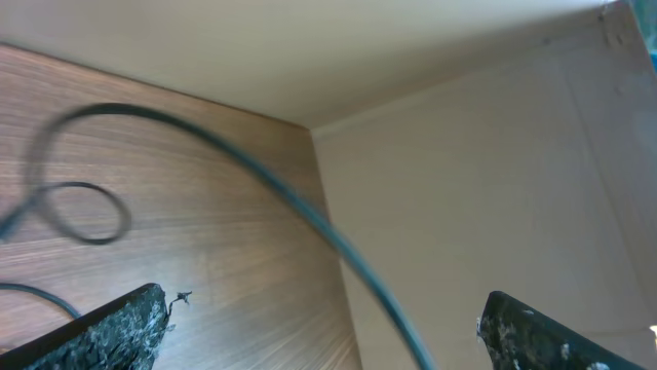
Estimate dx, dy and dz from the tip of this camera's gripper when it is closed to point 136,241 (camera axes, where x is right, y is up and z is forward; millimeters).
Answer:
(-270, -44, 369)

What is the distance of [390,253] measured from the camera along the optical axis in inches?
35.91

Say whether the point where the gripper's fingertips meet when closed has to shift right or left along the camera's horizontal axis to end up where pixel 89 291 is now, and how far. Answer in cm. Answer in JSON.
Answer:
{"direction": "left", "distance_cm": 28.9}

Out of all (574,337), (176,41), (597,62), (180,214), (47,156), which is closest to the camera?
(574,337)

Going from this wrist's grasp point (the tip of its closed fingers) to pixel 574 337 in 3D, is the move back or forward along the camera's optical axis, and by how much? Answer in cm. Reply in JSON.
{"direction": "back", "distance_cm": 2.9}

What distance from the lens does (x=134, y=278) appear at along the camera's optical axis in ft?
1.477

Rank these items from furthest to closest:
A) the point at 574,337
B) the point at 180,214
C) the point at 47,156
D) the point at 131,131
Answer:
the point at 180,214
the point at 131,131
the point at 47,156
the point at 574,337

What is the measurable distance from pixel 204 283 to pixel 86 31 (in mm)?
387

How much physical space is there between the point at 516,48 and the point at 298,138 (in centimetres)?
57.1

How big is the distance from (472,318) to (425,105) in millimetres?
546

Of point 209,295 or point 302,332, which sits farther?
point 302,332

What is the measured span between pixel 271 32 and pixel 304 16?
5.5cm

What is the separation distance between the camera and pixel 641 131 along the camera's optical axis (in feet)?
2.184

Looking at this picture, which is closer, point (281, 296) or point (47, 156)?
point (47, 156)

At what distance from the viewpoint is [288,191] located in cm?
82.2

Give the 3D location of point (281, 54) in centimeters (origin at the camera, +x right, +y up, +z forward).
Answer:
(-7.9, 21.9, 55.7)

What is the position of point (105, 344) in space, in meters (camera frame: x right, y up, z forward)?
(-0.048, -0.034, 0.070)

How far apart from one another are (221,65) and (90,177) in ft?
0.846

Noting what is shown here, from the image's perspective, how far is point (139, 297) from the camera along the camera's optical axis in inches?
3.22

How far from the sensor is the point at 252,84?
2.098 ft

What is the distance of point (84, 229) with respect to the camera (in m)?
0.411

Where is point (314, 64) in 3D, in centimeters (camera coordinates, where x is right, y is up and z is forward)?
(-2.7, 22.5, 61.6)

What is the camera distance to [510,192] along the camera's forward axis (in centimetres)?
77.7

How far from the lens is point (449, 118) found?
83.0 centimetres

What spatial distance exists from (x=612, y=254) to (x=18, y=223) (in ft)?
3.270

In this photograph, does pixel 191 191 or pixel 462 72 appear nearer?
pixel 191 191

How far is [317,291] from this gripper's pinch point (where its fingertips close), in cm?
77.3
